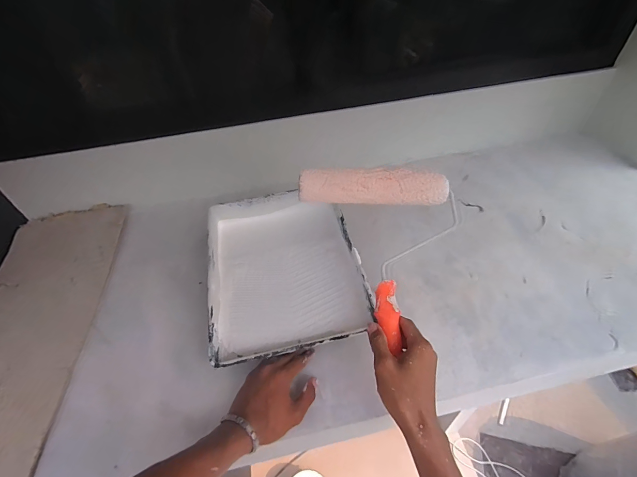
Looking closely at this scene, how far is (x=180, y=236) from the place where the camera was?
0.729 metres

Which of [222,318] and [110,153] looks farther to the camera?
[110,153]

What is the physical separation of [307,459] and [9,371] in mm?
2313

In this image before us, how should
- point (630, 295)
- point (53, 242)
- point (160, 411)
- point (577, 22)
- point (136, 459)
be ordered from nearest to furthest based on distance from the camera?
point (136, 459)
point (160, 411)
point (630, 295)
point (53, 242)
point (577, 22)

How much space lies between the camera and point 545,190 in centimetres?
77.2

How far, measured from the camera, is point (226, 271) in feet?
2.025

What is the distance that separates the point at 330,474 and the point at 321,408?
7.389ft

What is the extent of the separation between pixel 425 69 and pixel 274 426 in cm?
96.7

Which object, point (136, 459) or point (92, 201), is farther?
point (92, 201)

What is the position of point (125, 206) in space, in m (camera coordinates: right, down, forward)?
(-0.502, -0.083, 0.809)

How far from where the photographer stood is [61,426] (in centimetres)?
45.3

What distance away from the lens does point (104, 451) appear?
0.430 m

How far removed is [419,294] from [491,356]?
0.488 feet

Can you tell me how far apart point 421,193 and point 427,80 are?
628 mm

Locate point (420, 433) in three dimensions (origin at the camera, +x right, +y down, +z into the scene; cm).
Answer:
(10.8, 20.7, 32.7)

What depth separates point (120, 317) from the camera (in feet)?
1.927

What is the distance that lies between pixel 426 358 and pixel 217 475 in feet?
0.898

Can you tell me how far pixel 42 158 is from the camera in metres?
0.676

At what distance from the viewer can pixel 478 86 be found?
93.2 centimetres

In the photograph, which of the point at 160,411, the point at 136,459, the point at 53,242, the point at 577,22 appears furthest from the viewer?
the point at 577,22

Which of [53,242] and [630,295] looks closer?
[630,295]

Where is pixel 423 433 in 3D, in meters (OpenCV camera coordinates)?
(0.111, 0.206, 0.327)

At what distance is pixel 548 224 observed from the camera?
677 mm
